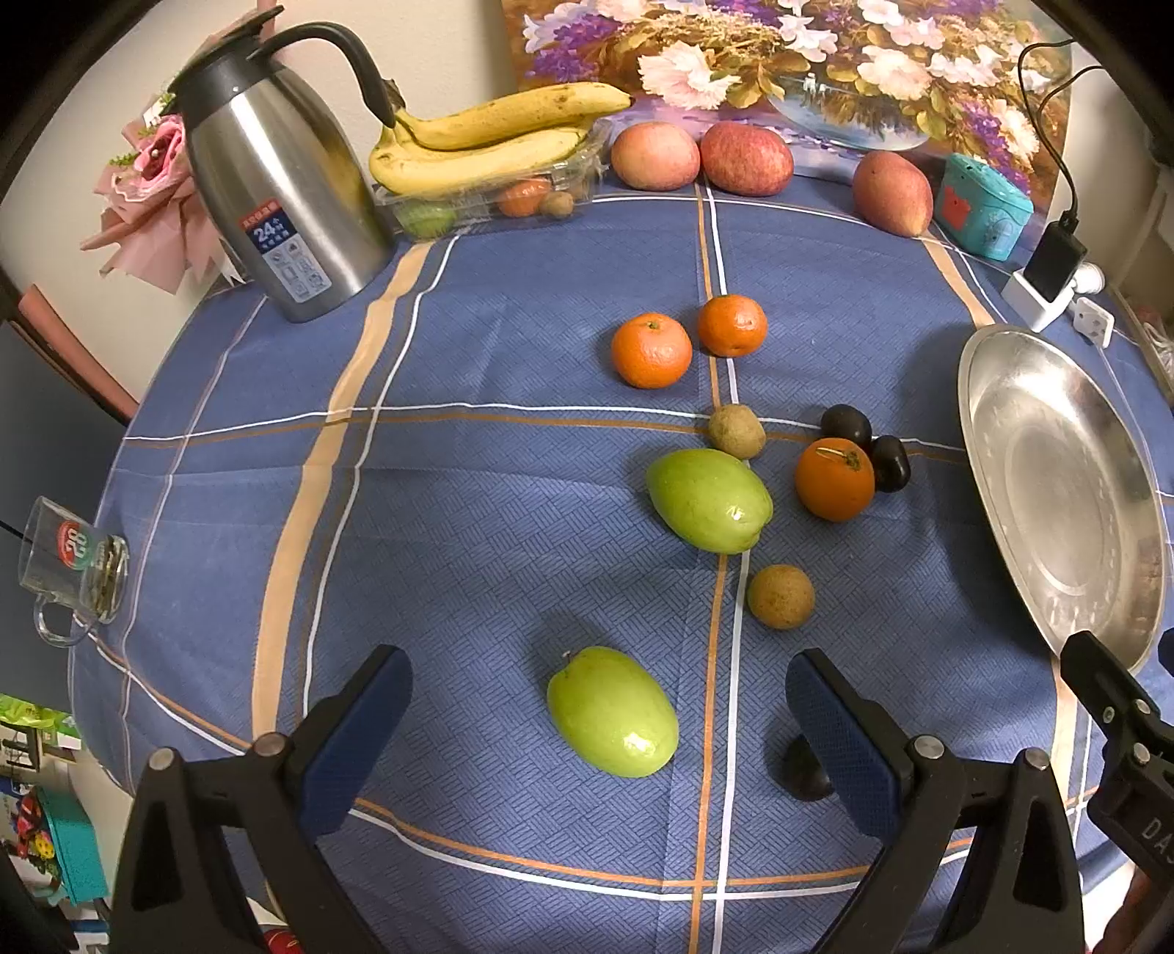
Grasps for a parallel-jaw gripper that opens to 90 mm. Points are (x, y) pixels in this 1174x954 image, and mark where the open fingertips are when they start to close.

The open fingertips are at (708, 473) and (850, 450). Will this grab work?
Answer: No

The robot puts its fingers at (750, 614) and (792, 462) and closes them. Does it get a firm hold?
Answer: No

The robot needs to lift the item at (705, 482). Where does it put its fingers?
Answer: [[625, 531], [789, 500]]

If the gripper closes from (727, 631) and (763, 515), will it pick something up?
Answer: No

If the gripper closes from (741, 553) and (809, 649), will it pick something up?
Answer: No

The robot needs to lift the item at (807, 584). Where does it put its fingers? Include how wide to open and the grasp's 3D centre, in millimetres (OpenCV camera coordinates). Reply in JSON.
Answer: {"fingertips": [[775, 647], [781, 557]], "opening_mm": 38, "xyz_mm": [75, 35, 170]}

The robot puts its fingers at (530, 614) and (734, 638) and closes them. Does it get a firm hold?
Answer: No

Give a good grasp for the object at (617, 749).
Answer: [[558, 765], [673, 658]]

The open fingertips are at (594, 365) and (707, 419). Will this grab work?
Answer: No

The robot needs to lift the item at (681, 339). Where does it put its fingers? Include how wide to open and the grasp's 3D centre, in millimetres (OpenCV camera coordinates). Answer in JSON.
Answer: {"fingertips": [[588, 332], [726, 392]], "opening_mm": 83, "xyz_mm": [31, -80, 220]}

